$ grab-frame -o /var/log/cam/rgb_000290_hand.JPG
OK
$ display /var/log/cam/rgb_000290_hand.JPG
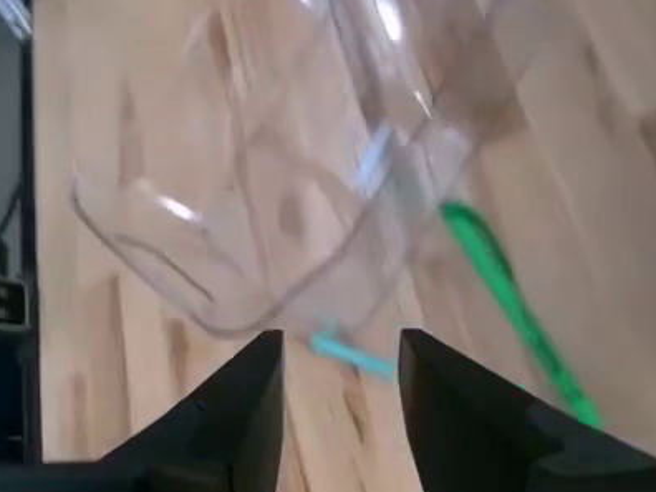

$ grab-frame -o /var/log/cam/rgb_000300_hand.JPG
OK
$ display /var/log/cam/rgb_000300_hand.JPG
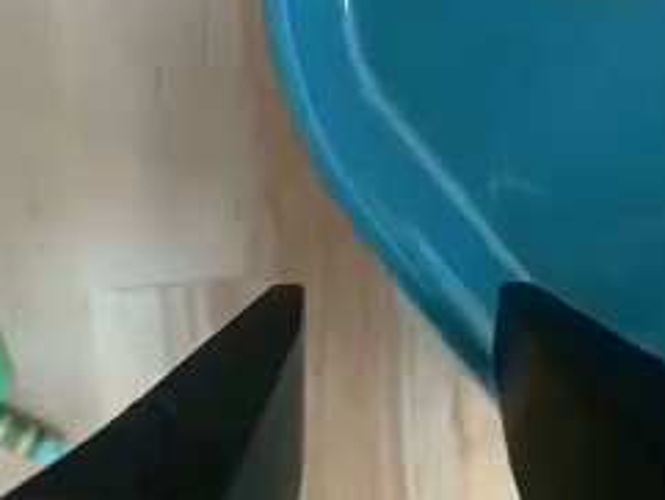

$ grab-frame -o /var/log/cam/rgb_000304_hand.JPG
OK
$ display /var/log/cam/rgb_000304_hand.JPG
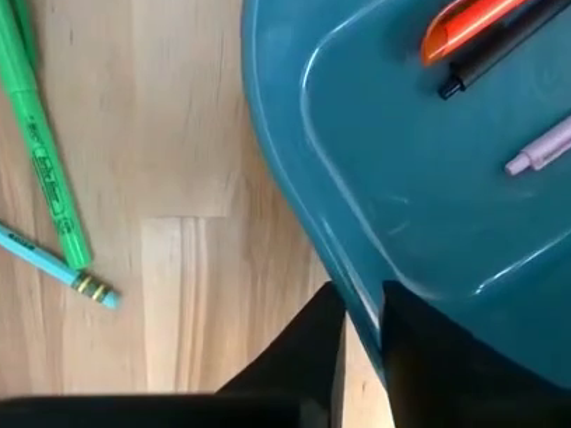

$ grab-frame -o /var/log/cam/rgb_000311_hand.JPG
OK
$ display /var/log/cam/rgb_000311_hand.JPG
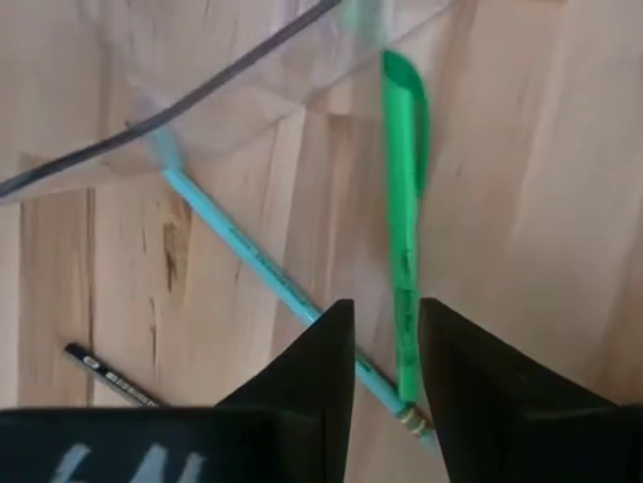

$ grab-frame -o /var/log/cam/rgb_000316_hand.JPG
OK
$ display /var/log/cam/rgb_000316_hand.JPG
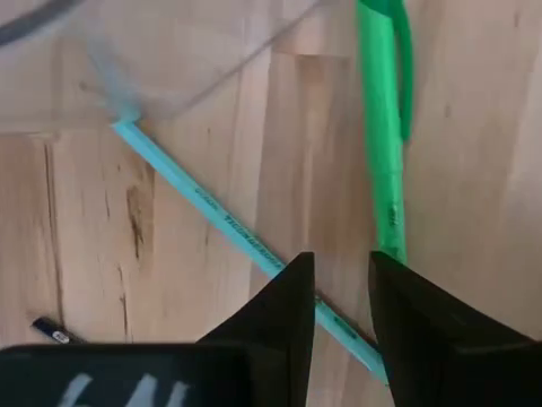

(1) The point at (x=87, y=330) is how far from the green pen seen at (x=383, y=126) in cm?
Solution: 16.4
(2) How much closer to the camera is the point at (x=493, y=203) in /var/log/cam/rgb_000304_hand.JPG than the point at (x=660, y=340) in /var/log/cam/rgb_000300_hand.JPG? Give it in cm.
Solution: 3.6
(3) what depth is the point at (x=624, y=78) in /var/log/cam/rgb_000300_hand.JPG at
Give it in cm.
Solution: 22.9
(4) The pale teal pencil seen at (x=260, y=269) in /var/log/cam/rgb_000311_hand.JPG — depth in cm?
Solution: 18.8
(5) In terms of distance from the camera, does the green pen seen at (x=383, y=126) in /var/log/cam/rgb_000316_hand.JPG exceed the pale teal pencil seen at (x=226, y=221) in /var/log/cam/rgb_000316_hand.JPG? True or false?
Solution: False
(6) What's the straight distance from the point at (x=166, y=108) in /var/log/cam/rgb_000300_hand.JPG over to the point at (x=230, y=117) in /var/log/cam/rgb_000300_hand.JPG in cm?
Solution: 1.6
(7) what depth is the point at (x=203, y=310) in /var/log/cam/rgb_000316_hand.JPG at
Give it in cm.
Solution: 16.3
